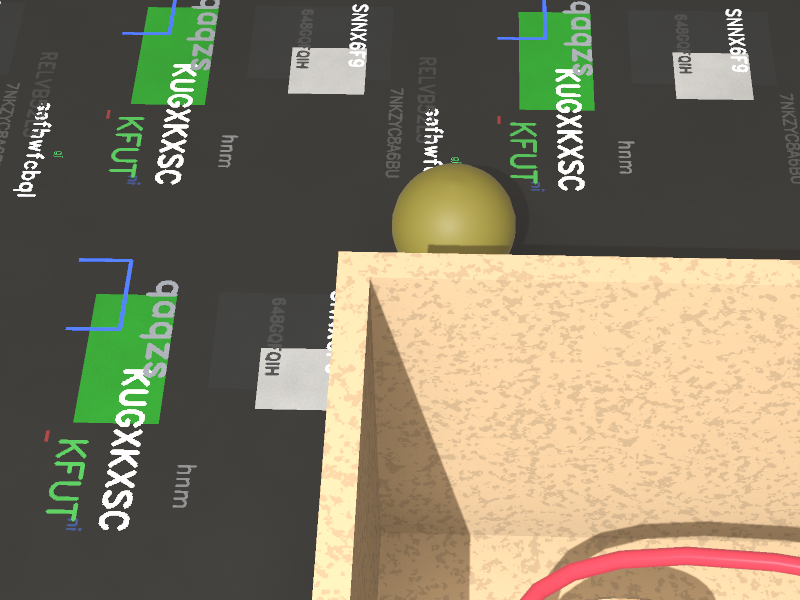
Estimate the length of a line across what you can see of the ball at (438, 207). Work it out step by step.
Real size ≈ 5.3 cm
Endpoints: (395, 207), (512, 209)
Size in the image = √((512 - 395)² + (209 - 207)²) = 117 px
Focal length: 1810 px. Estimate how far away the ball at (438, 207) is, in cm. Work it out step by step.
Depth = focal length × real size / size in the image = 1810 × 5.3 / 117 = 82.0 cm
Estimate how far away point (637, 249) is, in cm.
85.6
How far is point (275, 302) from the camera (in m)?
0.84
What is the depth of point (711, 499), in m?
0.73
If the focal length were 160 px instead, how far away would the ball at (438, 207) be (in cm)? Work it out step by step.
Depth = focal length × real size / size in the image = 160 × 5.3 / 117 = 7.2 cm
